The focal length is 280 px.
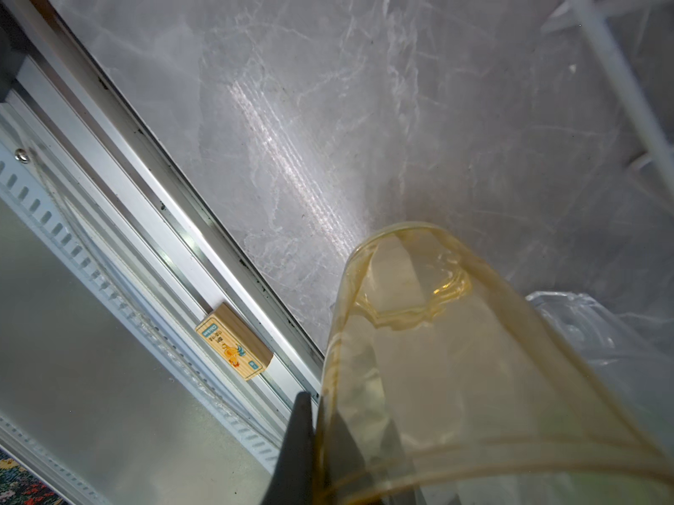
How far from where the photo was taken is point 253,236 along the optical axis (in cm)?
19.3

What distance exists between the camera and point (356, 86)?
14.5 centimetres

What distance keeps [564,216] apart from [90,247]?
1.075ft

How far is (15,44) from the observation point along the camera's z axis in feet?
0.543

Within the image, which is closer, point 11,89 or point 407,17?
point 407,17

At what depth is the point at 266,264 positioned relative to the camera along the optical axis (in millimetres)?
200

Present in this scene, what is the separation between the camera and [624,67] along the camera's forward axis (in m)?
0.124

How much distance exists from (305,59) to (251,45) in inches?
1.18

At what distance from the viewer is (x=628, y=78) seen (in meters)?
0.125

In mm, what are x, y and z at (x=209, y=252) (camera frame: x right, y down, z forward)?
(-95, 0, 209)

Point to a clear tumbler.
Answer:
(635,350)

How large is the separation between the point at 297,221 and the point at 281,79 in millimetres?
76

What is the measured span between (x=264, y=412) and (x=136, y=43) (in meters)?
0.281

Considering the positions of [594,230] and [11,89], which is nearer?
[594,230]

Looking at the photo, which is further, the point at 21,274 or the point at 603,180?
the point at 21,274

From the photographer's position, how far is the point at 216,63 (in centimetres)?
15.2

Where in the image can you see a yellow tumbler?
(437, 350)

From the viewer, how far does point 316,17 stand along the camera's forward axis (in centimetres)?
13.5

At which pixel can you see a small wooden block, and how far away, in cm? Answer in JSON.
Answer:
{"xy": [233, 347], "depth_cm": 22.4}

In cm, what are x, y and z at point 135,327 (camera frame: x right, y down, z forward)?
(-18.4, 6.4, 25.5)
